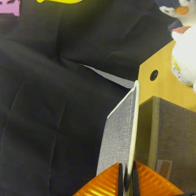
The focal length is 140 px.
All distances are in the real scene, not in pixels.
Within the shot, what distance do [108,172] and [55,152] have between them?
0.88 meters

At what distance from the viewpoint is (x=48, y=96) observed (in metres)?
0.97

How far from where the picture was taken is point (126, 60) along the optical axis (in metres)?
0.84

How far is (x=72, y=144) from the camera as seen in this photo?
2.927ft

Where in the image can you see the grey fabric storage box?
(178, 140)

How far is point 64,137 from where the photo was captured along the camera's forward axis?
2.958 feet

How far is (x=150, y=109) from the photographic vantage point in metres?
0.18

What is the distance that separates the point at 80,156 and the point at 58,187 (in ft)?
1.08

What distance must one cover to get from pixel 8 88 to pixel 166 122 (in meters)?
1.11

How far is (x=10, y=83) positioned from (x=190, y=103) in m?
1.16

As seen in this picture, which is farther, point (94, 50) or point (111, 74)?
point (111, 74)

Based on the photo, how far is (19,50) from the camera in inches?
38.92

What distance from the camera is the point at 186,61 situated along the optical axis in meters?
0.25

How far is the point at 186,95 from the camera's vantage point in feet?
1.10

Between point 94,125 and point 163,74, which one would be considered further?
point 94,125

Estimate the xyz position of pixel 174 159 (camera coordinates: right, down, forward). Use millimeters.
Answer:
(109, 104, 160)

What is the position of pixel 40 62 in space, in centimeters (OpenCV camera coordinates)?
(-47.6, -32.8, 101.6)

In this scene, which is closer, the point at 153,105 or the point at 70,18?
the point at 153,105
